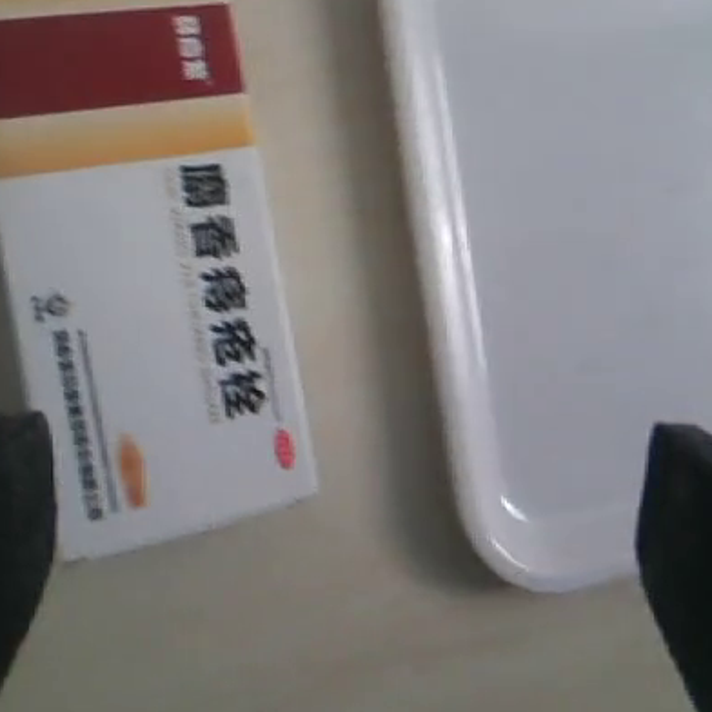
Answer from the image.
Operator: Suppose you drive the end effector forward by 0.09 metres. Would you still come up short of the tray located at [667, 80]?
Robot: yes
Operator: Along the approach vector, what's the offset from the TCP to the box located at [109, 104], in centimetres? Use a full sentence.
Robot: Ignoring sideways offset, the box located at [109, 104] is ahead of the fingertips along the tool axis by 9.0 centimetres.
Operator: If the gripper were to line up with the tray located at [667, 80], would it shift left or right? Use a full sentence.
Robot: In this image, the tray located at [667, 80] sits on the gripper's right.
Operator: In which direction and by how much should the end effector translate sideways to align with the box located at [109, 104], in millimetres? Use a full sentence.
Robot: The off-center distance of the box located at [109, 104] from the gripper centerline is 54 millimetres to the left.
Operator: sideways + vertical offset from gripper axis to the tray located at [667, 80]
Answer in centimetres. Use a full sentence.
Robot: It's 9.4 centimetres to the right and 2.3 centimetres up in the gripper's frame.
